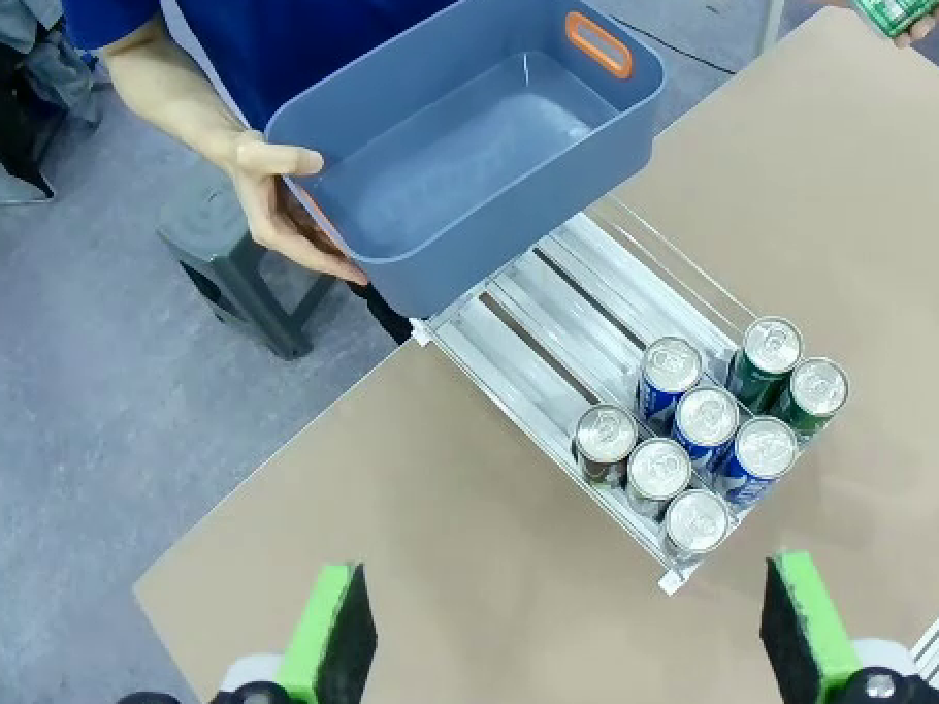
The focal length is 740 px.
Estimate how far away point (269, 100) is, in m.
0.659
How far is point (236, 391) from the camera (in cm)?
173.0
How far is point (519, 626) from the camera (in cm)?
67.1
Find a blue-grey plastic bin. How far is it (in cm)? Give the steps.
Location: (469, 147)
Edges: (328, 232), (617, 26)
Size in pixels = √((617 − 328)² + (232 − 26)²) = 355 px
True size ≈ 29.5 cm
Distance = focal length × true size / size in pixels = 740 × 29.5 / 355 = 61.5 cm
